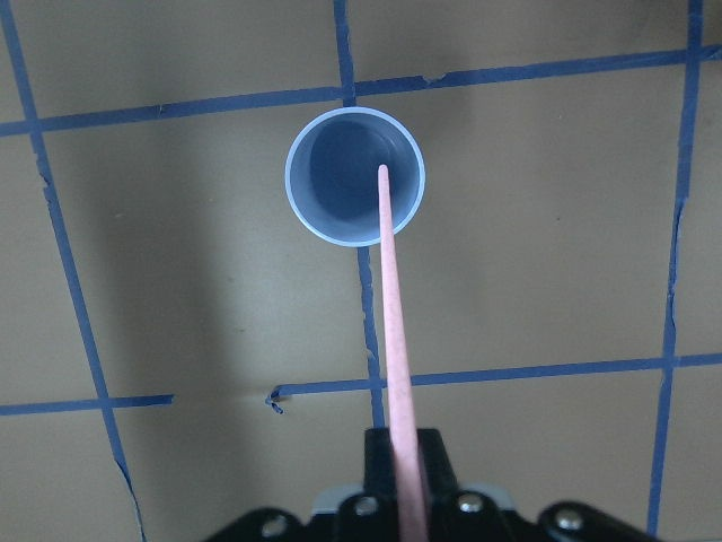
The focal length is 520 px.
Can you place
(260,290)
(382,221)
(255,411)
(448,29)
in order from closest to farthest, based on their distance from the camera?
1. (382,221)
2. (448,29)
3. (260,290)
4. (255,411)

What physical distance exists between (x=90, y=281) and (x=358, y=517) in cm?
39.2

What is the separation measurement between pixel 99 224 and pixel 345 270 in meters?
0.20

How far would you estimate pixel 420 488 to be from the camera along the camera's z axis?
13.1cm

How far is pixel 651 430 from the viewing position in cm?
45.3

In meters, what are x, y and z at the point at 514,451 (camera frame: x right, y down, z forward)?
(0.134, 0.159, 0.464)

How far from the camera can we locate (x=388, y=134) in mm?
343

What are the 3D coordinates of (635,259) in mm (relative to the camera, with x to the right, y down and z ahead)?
(213, -9, 409)

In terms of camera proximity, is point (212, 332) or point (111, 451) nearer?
point (212, 332)

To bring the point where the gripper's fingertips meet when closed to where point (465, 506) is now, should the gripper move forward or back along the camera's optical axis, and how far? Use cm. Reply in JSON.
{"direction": "back", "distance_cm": 4.8}

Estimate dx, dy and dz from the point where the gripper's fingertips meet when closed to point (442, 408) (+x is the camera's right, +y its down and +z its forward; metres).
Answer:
(0.057, 0.061, 0.293)

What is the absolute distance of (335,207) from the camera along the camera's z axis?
0.36m

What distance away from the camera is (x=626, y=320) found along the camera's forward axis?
42.5 centimetres

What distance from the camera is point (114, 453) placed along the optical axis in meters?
0.48

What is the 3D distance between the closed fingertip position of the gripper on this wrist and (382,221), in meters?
0.12

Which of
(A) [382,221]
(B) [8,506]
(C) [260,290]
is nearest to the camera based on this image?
(A) [382,221]

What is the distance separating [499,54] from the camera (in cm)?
36.9

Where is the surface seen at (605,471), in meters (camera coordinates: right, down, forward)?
(0.216, 0.179, 0.467)

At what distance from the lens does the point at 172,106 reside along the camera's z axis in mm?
387

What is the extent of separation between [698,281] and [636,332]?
6.1 centimetres

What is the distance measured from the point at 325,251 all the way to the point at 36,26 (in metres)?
0.26

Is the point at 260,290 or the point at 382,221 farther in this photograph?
the point at 260,290

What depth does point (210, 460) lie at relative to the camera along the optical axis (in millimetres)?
477

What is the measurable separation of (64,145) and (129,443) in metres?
0.26

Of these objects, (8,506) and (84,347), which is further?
(8,506)

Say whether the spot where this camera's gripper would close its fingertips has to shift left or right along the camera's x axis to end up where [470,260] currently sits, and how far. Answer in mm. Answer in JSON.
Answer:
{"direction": "right", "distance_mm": 73}

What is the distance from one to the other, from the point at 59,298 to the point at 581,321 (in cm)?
43.0
